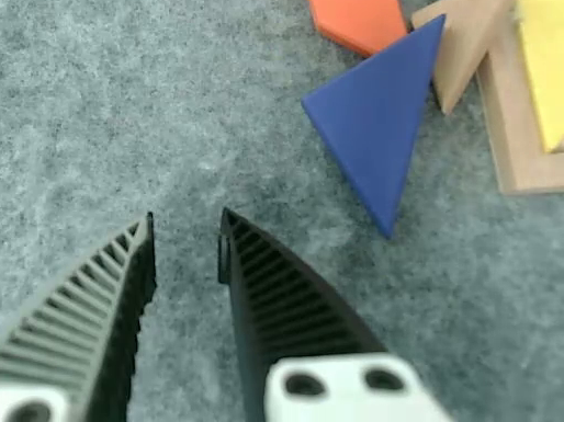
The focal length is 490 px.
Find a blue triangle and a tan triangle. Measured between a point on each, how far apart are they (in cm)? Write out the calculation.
Blue triangle: at (364, 114), depth ≈ 14.4 cm
Tan triangle: at (477, 10), depth ≈ 14.4 cm
Gap in the image plane ≈ 4.4 cm
Depth gap = 14.4 - 14.4 = 0.0 cm
Straight-line distance = sqrt(gap in the image plane^2 + depth gap^2) = sqrt(4.4^2 + 0.0^2) = 4.4 cm
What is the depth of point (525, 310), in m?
0.142
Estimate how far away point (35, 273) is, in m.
0.150
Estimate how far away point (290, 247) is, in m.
0.148
